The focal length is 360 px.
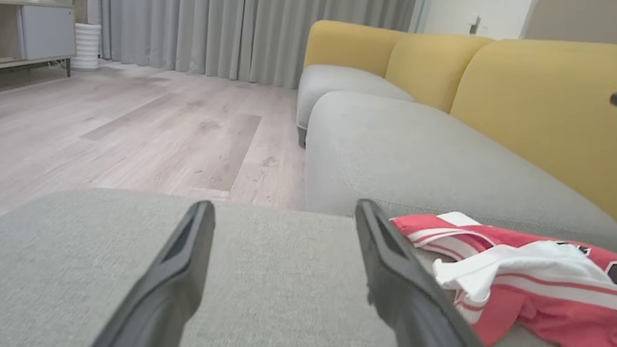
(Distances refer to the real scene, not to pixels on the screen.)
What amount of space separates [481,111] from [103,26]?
3.445 meters

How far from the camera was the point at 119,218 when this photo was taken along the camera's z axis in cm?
35.9

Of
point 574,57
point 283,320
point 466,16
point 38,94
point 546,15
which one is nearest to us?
point 283,320

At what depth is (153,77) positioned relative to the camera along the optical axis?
296.8 cm

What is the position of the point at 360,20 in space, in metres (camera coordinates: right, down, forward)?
(0.482, -1.426, 3.425)

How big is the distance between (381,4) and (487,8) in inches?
59.27

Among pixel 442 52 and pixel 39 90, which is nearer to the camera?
pixel 442 52

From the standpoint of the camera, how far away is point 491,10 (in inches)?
79.75

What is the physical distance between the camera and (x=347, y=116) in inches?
43.12

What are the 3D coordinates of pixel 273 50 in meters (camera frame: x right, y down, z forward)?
(-0.338, -1.182, 3.483)

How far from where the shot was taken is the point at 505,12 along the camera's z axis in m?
1.880

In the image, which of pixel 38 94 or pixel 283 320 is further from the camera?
pixel 38 94

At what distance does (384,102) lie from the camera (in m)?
1.368

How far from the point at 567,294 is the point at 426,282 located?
0.266 m

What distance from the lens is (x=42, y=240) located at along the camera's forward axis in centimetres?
30.5

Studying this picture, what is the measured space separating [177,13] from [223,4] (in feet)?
1.452

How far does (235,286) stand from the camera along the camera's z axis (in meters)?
0.284

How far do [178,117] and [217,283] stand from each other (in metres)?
1.884

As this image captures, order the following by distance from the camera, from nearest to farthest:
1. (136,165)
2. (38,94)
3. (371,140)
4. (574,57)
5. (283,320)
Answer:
(283,320)
(371,140)
(574,57)
(136,165)
(38,94)

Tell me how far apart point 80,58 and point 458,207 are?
3055 millimetres

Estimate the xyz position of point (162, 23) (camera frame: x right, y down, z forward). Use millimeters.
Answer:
(-1379, -1420, 3346)

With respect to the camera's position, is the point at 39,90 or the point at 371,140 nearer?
the point at 371,140

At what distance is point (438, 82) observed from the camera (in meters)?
1.758
